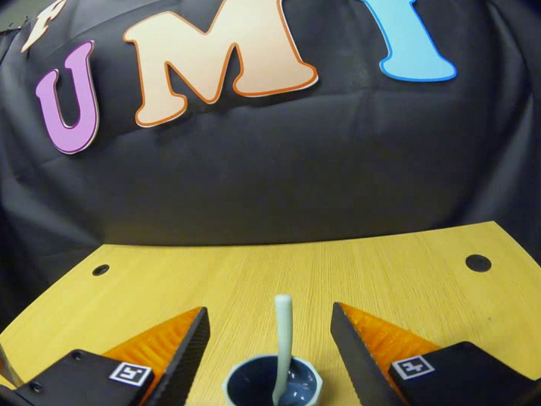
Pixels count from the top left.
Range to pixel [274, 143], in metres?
about 0.441 metres
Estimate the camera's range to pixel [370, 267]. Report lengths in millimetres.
about 400 millimetres
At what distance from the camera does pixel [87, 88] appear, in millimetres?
about 365 millimetres
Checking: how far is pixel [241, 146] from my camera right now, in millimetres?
about 451 millimetres
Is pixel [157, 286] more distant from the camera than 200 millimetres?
yes
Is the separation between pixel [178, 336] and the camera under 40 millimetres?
no
